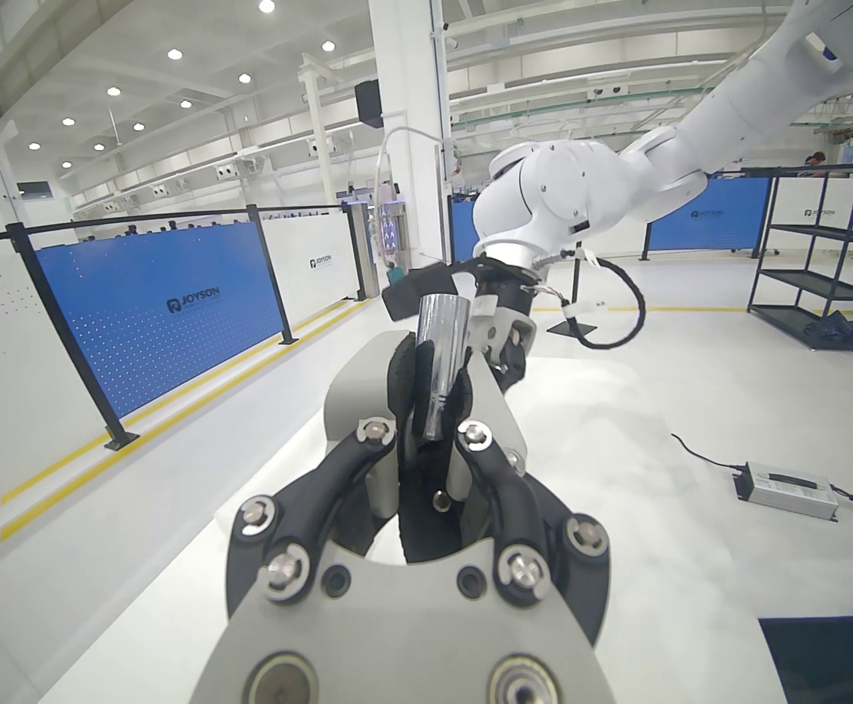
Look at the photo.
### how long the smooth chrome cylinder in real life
5 cm.

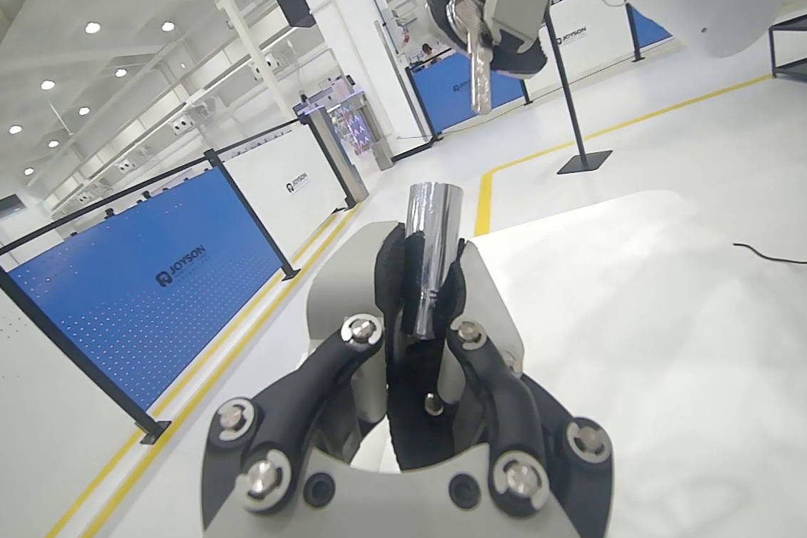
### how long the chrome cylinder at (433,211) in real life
5 cm.

